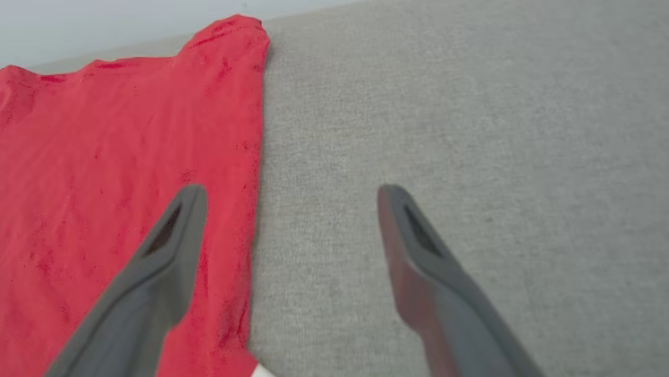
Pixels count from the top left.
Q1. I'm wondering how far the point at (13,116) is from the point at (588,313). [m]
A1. 0.417

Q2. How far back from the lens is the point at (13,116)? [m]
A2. 0.338

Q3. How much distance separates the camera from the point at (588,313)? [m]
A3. 0.185

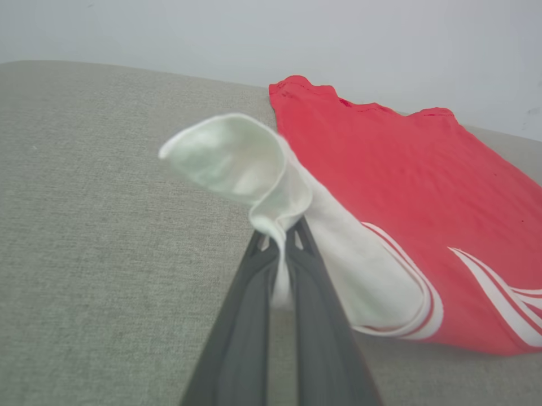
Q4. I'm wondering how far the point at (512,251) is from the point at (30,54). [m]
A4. 0.849

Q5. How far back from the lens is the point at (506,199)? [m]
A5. 0.285

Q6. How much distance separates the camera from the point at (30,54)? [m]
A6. 0.553

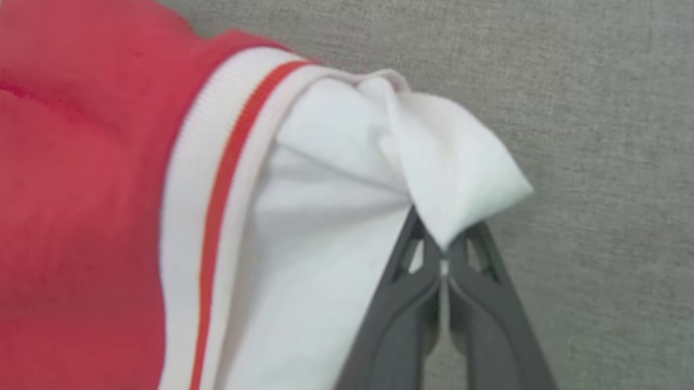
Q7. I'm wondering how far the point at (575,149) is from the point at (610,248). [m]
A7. 0.034

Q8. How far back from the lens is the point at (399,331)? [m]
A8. 0.071

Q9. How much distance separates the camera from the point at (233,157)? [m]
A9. 0.104

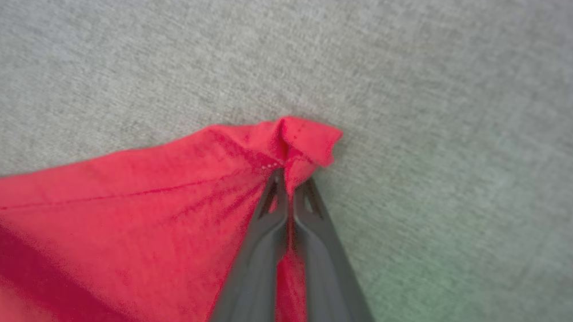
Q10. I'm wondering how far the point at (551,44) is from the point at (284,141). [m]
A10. 0.086

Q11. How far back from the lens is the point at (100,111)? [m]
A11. 0.096

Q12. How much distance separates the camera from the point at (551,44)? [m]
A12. 0.080

